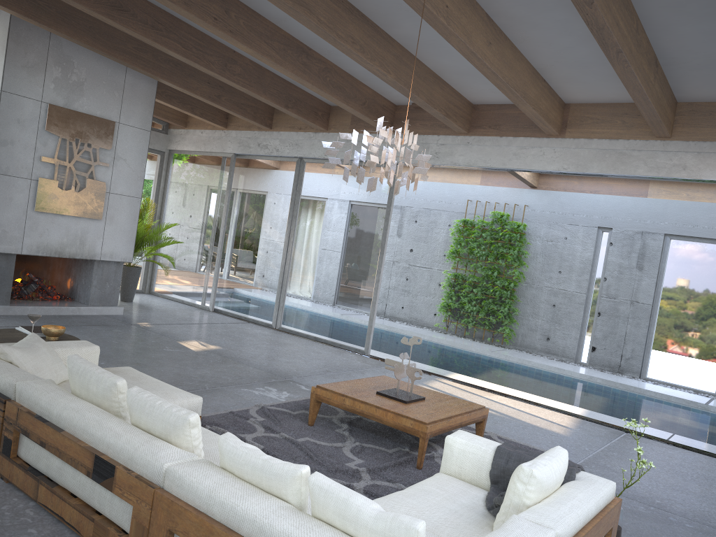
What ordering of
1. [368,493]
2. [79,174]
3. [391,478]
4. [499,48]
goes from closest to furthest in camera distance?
[368,493]
[391,478]
[499,48]
[79,174]

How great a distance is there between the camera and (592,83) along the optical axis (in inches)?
253

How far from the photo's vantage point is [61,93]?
25.7 feet

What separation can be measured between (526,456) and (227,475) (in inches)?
68.3

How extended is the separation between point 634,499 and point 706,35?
12.1 ft

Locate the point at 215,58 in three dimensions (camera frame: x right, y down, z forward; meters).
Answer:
(-1.72, -2.53, 7.45)

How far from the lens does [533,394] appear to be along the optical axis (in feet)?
25.8

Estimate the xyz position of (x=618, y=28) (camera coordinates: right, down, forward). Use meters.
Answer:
(1.92, -1.77, 4.56)

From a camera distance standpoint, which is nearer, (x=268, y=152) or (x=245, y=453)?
(x=245, y=453)

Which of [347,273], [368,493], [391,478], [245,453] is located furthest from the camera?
[347,273]

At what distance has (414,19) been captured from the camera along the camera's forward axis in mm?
5779

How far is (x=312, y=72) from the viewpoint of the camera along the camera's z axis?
23.4ft

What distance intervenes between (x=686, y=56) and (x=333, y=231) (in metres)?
5.22

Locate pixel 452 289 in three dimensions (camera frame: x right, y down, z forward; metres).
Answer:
(1.89, 0.41, 12.43)

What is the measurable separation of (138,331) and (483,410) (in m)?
4.80

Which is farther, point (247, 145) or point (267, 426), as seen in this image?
point (247, 145)

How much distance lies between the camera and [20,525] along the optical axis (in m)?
2.92

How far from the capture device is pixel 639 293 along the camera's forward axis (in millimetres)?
10558

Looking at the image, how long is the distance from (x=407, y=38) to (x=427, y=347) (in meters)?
5.95

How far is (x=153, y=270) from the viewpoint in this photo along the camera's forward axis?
11.7m

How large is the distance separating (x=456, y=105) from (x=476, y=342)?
5675mm

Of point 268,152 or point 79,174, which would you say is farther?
point 268,152

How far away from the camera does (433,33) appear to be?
6011mm
